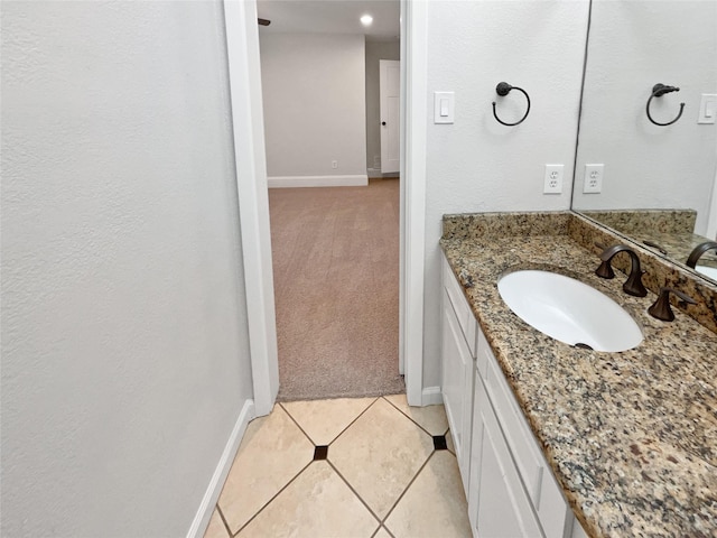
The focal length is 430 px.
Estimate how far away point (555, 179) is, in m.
1.690
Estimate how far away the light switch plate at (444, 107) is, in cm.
159.0
